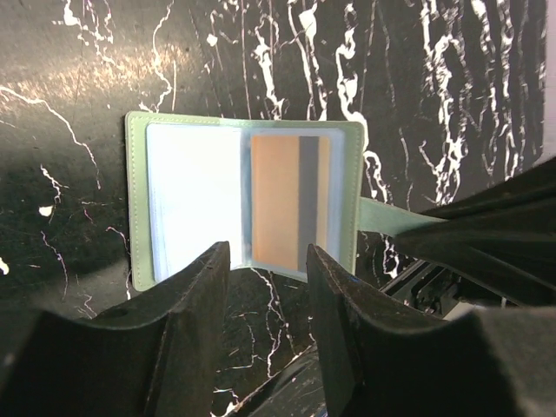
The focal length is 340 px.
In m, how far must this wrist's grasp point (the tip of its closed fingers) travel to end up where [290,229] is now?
0.069

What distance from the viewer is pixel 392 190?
333mm

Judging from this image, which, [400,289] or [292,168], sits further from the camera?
[400,289]

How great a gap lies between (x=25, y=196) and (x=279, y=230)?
141 mm

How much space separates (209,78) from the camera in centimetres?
21.2

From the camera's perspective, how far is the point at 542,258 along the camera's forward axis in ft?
0.488

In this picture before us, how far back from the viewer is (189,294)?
88mm

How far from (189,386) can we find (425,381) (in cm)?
5.5

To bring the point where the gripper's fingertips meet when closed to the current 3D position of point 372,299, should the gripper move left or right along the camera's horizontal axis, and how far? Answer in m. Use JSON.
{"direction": "right", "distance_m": 0.027}

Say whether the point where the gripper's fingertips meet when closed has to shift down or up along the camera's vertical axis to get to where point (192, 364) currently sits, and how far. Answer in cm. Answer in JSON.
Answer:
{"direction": "down", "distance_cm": 1.9}

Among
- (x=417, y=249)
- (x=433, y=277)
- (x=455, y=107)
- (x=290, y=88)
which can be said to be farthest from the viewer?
(x=433, y=277)

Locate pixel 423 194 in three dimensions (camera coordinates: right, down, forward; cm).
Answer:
(16.3, -1.8, 36.4)

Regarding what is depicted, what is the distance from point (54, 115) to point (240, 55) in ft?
0.379

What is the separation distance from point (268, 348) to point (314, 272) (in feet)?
0.598

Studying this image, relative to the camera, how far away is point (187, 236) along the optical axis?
0.217 meters

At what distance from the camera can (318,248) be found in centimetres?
13.8

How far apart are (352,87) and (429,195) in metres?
0.164

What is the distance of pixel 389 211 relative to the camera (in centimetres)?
18.6

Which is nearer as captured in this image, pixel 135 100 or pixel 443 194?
pixel 135 100

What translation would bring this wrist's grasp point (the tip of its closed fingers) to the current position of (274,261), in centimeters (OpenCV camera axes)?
(0.4, 1.6, 8.2)

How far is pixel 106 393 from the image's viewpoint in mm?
46

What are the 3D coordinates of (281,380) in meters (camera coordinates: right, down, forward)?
(0.008, 0.148, 0.296)

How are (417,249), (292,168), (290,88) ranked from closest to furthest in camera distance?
1. (417,249)
2. (292,168)
3. (290,88)

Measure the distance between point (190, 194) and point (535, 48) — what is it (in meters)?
0.518

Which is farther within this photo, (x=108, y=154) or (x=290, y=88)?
(x=290, y=88)

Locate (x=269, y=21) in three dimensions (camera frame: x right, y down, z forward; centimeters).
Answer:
(-0.1, -12.8, 22.8)

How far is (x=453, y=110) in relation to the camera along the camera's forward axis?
0.370m
